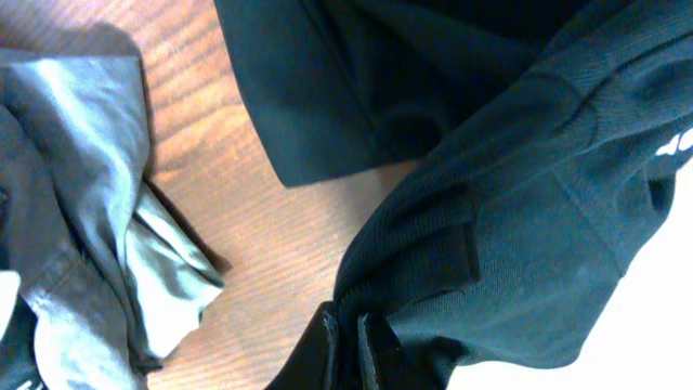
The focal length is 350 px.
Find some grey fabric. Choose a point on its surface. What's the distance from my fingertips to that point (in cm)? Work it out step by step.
Where the fingertips would meet: pixel (345, 320), depth ≈ 9.5 cm
Grey fabric: pixel (121, 282), depth ≈ 21.7 cm
Forward = object depth − fingertip depth = 21.7 − 9.5 = 12.2 cm
Right of the fingertips ≈ -14.0 cm
Down from the fingertips ≈ 2.0 cm
Total distance = √(forward² + right² + down²) = √(12.2² + (-14.0)² + 2.0²) = 18.7 cm
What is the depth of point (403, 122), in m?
0.167
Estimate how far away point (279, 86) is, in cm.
17.5
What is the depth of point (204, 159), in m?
0.214
